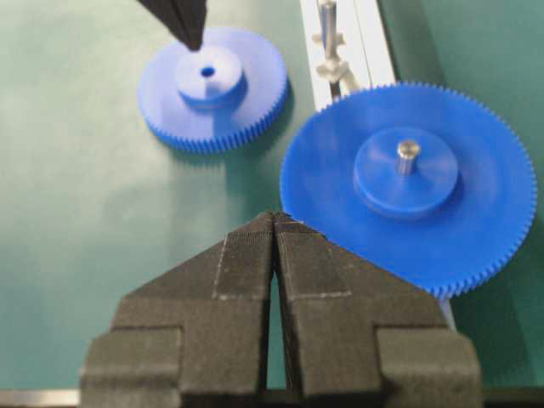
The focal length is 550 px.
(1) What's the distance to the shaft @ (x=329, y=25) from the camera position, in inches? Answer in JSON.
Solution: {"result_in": 15.3}
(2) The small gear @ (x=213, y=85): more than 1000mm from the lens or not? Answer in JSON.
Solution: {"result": false}
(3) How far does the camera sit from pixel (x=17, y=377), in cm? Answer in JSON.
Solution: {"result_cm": 35.1}
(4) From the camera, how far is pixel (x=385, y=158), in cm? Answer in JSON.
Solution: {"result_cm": 32.1}
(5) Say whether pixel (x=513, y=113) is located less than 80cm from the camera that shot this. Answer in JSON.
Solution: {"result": true}
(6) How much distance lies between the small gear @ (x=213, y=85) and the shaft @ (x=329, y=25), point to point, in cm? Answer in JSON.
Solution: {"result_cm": 9.6}
